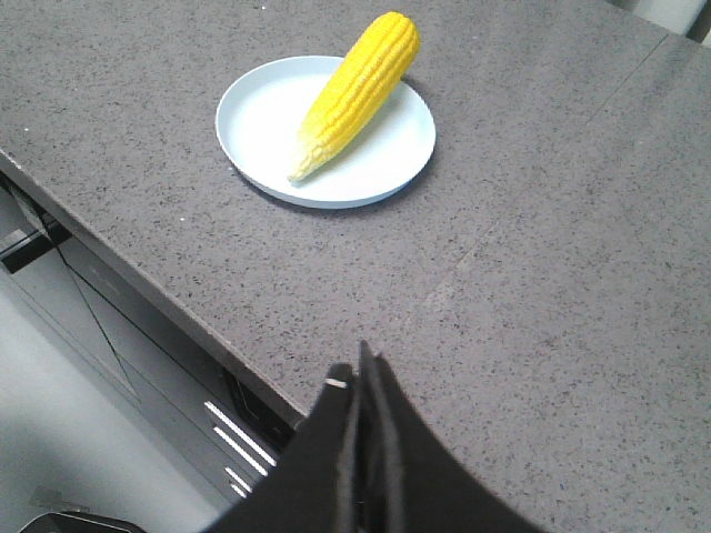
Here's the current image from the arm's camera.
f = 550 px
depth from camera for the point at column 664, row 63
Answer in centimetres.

60.7 cm.

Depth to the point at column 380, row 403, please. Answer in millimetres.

92 mm.

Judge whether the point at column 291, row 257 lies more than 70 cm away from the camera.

No.

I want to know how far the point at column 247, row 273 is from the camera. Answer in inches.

15.2 in.

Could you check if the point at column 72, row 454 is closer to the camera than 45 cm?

No.

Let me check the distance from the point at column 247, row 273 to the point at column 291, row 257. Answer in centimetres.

3.5 cm.

